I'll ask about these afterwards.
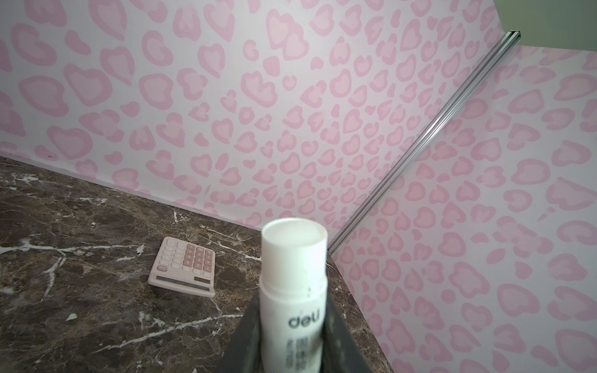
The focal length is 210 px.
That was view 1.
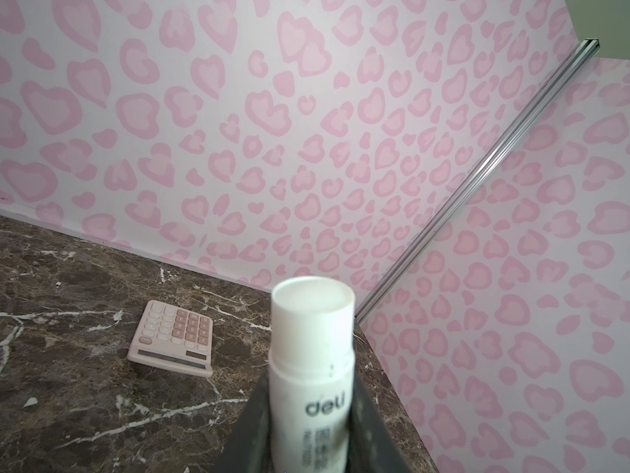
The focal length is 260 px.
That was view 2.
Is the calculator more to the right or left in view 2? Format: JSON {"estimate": "left"}
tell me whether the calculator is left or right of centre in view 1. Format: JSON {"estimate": "left"}
